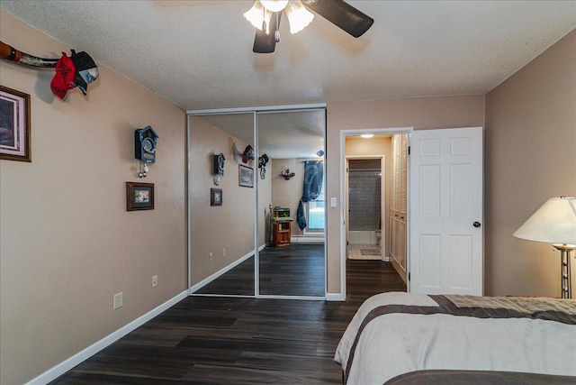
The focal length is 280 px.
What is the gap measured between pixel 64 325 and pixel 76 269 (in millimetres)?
392

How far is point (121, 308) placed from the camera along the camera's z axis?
251 cm

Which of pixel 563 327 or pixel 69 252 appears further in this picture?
pixel 69 252

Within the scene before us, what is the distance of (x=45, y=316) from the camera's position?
6.09 ft

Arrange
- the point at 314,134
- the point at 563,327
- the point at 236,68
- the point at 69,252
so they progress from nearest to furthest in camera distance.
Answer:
the point at 563,327, the point at 69,252, the point at 236,68, the point at 314,134

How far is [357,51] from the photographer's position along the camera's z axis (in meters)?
2.12

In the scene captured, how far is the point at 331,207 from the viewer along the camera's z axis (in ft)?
11.0

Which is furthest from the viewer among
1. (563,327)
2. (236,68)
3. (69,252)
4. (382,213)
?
(382,213)

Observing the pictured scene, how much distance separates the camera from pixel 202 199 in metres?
3.72

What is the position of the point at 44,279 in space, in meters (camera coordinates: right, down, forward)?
(-1.62, 0.58, 1.85)

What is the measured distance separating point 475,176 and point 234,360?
294 cm

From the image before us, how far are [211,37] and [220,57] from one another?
278 millimetres

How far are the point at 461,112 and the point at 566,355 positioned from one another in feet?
9.21

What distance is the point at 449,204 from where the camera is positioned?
3023mm

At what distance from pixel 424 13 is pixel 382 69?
0.76 metres

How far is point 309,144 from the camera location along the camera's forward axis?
3.69 m

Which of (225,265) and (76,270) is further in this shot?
(225,265)

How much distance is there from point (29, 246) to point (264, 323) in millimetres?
1968

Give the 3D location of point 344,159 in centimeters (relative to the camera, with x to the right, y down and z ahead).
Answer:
(69, -41, 339)

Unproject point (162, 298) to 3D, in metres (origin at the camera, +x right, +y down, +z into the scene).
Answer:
(-1.39, 1.17, 3.07)

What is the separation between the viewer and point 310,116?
349 cm

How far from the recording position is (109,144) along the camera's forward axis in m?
2.39
